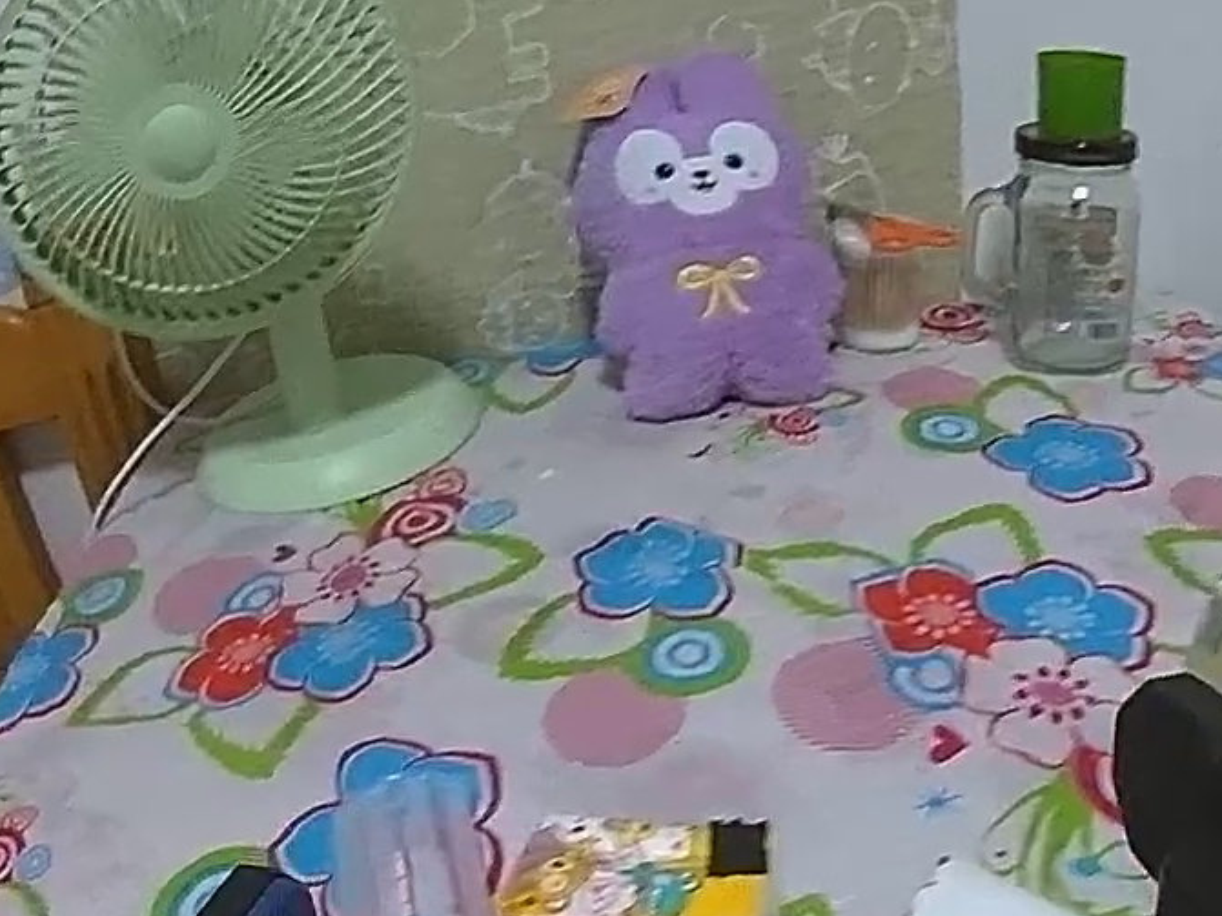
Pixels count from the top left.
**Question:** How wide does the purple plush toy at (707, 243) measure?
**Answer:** Maybe 14 cm.

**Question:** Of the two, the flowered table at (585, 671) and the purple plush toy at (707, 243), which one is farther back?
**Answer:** The purple plush toy is further.

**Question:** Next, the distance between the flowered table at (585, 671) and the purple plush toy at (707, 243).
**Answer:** That's roughly 27 cm.

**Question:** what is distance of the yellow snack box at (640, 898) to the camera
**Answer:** Close to 30 cm.

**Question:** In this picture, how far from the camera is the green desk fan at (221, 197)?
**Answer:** Roughly 43 cm from the viewpoint.

